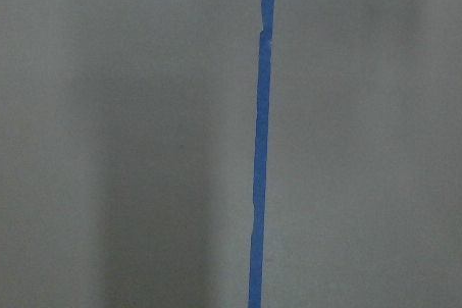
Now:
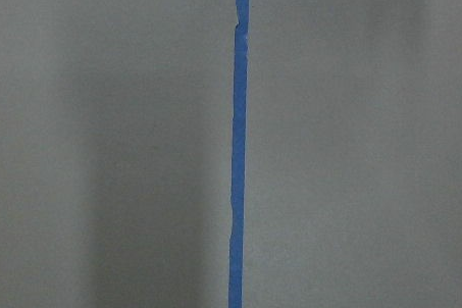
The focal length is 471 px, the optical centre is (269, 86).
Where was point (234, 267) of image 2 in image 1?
[254, 262]
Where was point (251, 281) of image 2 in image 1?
[270, 276]
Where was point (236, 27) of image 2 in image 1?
[260, 33]
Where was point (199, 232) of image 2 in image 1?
[222, 227]
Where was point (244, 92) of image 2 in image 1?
[267, 95]
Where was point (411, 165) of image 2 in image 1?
[425, 167]
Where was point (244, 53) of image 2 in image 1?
[267, 58]
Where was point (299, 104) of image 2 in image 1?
[319, 107]
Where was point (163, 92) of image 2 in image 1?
[190, 93]
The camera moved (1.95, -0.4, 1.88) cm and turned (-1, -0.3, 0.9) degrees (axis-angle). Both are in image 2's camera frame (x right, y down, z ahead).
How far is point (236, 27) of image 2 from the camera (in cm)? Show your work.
In image 1: (260, 33)
Lens distortion: small
Corrected for the turn = (260, 33) rotated by (1, 0.3, -0.9) degrees = (262, 25)
Shift in x = 262 − 236 = 26 px
Pixels from centre = 262 − 269 = -7 px
Depth = (focal length × move right − pixels from centre × move ahead) / shift = (471 × 1.95 − (-7) × 1.88) / 26 = (918.45 − (-13.16)) / 26 = 931.61 / 26 = 35.8 cm
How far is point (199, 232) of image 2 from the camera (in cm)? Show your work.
In image 1: (222, 227)
Lens distortion: small
Corrected for the turn = (222, 227) rotated by (1, 0.3, -0.9) degrees = (227, 219)
Shift in x = 227 − 199 = 28 px
Pixels from centre = 227 − 269 = -42 px
Depth = (focal length × move right − pixels from centre × move ahead) / shift = (471 × 1.95 − (-42) × 1.88) / 28 = (918.45 − (-78.96)) / 28 = 997.41 / 28 = 35.6 cm
